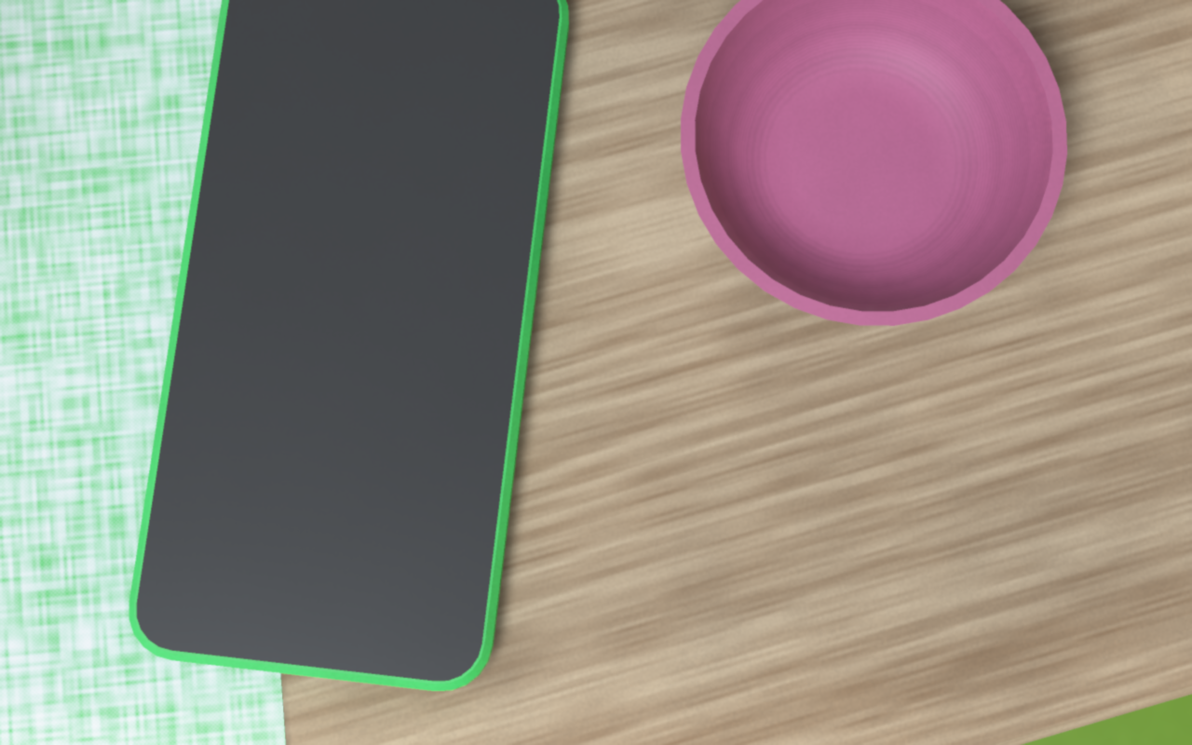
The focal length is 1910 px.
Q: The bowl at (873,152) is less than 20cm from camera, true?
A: No
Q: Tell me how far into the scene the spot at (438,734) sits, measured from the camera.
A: Seen from the camera, the spot at (438,734) lies at a depth of 40.2cm.
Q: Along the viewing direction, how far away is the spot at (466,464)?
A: The spot at (466,464) has a depth from the camera of 40.2cm.
